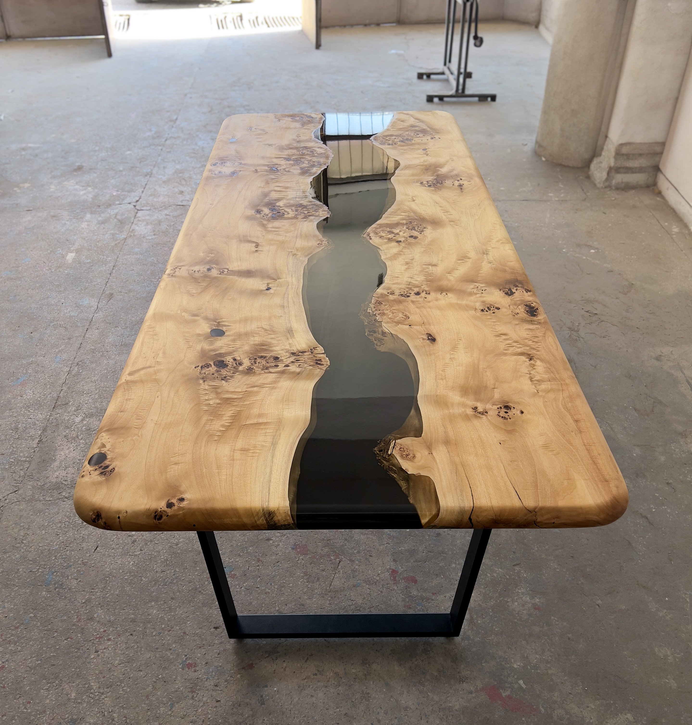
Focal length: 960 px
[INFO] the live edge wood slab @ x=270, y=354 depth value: 7.5 ft
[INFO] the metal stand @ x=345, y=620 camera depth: 8.2 ft
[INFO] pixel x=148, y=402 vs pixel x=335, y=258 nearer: pixel x=148, y=402
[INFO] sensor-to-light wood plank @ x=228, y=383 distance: 7.2 ft
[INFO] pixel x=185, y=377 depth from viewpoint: 7.2 ft
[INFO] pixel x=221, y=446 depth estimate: 6.7 ft
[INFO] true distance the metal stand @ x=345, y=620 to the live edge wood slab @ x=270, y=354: 2.4 ft
